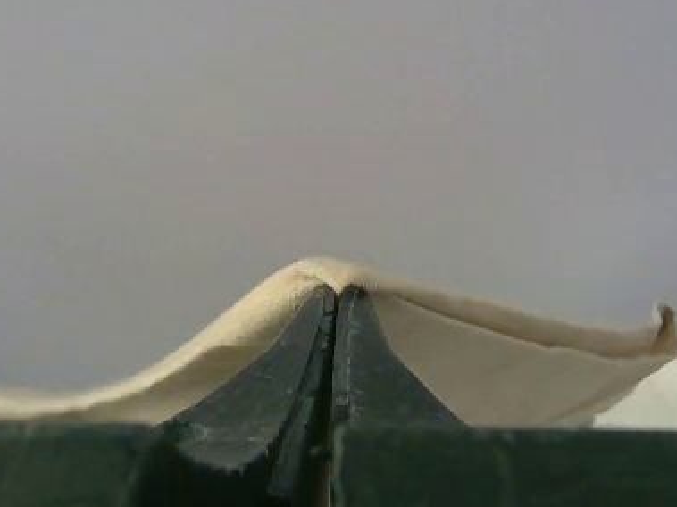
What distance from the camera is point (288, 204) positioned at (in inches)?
26.09

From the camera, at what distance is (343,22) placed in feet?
1.755

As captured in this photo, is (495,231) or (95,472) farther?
(495,231)

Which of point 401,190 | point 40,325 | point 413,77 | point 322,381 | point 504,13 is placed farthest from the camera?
point 40,325

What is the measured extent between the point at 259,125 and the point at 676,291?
46.5 centimetres

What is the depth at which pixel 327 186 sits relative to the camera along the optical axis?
2.124 ft

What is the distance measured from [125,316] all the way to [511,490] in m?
0.785

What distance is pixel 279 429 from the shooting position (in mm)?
78

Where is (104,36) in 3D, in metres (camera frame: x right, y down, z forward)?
(-0.184, -0.171, 0.549)

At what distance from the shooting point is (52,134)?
2.024 feet

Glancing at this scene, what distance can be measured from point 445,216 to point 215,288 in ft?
0.832

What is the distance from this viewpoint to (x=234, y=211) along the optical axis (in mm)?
670

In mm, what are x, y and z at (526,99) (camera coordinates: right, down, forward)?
(157, -129, 576)

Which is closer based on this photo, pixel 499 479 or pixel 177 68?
pixel 499 479

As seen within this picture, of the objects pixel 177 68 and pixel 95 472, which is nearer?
pixel 95 472

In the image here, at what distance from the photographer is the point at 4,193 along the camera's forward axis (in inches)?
26.19

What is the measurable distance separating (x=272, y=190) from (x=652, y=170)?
0.347m

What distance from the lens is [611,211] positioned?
0.654m

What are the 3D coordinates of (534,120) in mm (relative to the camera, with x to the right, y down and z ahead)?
(168, -114, 590)

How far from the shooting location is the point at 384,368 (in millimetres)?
99

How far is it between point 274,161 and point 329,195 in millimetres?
62

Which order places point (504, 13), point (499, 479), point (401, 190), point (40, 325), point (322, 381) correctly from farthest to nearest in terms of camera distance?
point (40, 325)
point (401, 190)
point (504, 13)
point (322, 381)
point (499, 479)

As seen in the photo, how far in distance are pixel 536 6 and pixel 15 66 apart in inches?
16.50
